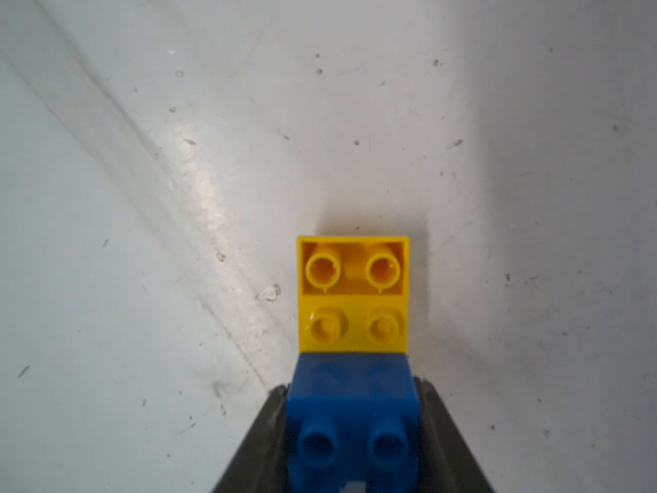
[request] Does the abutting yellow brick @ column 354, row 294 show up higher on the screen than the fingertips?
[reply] Yes
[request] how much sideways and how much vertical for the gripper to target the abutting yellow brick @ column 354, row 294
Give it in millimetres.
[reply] Right by 1 millimetre, then up by 29 millimetres
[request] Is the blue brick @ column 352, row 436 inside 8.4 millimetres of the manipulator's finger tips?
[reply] No
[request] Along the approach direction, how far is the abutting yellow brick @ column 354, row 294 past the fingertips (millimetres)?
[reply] Approximately 10 millimetres
